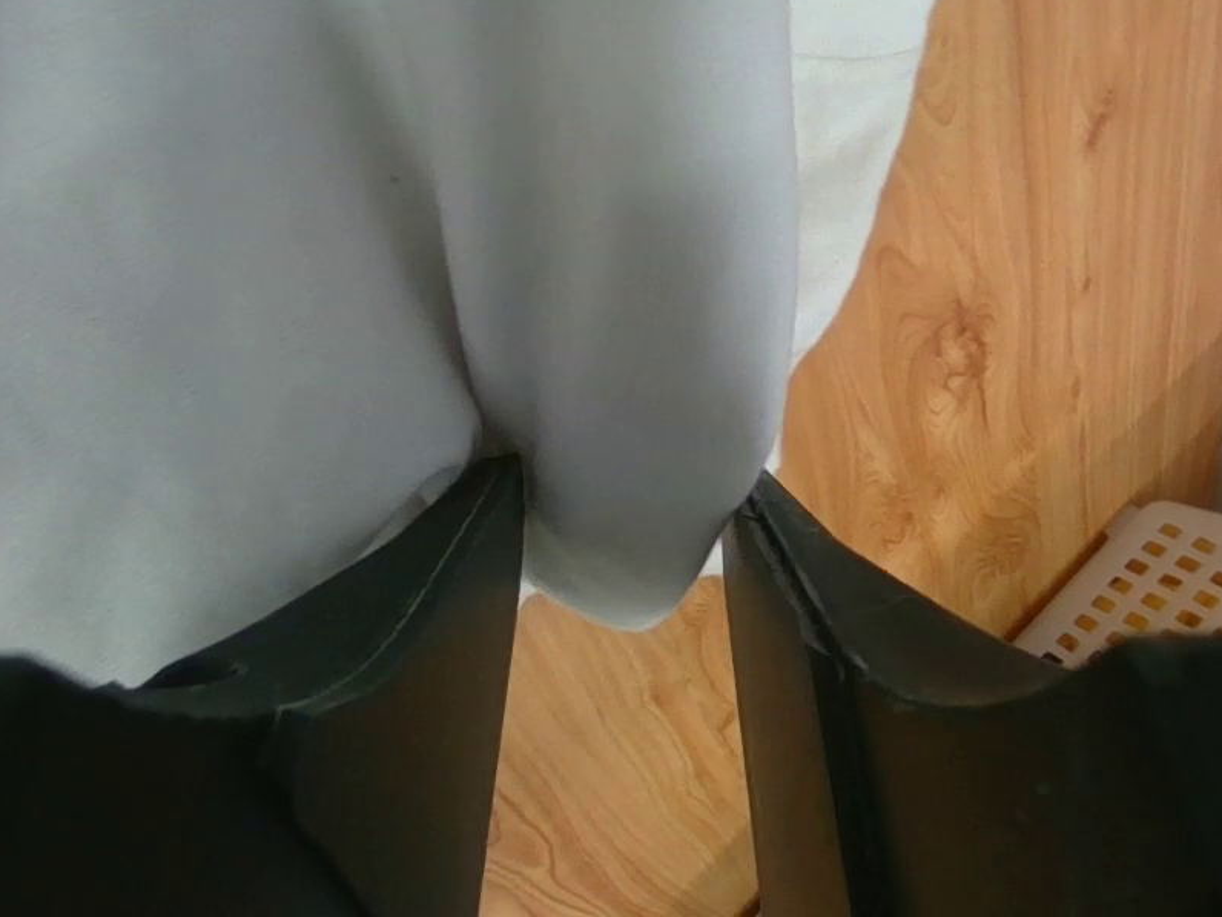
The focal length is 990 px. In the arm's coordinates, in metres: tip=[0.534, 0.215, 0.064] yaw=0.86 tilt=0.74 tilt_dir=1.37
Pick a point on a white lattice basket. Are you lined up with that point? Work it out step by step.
White lattice basket: at (1192, 569)
Where the gripper would land if it went straight down: (618, 474)
Offset right in the image ≈ 0.266 m
Offset up in the image ≈ -0.171 m
Image right, in the arm's axes = (cos(yaw), sin(yaw)) = (cos(0.86), sin(0.86)) = (0.652, 0.758)
Image up, in the arm's axes = (-sin(yaw), cos(yaw)) = (-0.758, 0.652)
Move = offset right * image right + offset up * image up = 0.266 * (0.652, 0.758) + (-0.171) * (-0.758, 0.652) = (0.303, 0.090) m
New position = tip + move = (0.534, 0.215) + (0.303, 0.090) = (0.837, 0.305) m
Length of the move = sqrt(0.303^2 + 0.090^2) = 0.316 m
Lined up (within 0.02 m)? 0.316 >= 0.02, so no
